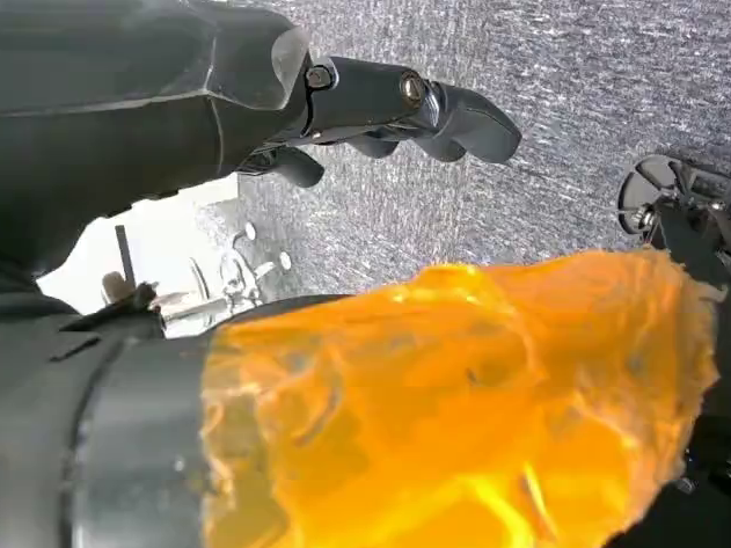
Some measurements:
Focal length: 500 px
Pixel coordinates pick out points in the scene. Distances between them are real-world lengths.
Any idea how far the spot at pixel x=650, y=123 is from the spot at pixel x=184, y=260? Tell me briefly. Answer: 162.3cm or so.
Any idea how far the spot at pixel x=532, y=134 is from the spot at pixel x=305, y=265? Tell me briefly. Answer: I get 73.2cm.
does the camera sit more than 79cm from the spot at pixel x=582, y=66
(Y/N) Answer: N.
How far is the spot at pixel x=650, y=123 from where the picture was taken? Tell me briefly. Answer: 53.3cm or so.
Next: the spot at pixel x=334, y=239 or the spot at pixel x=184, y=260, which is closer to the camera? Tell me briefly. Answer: Should be the spot at pixel x=334, y=239.
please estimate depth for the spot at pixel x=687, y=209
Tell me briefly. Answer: 48.6cm from the camera.
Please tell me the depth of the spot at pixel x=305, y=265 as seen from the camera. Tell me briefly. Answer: About 125.9cm from the camera.
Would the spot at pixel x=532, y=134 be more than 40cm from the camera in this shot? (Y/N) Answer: Y.
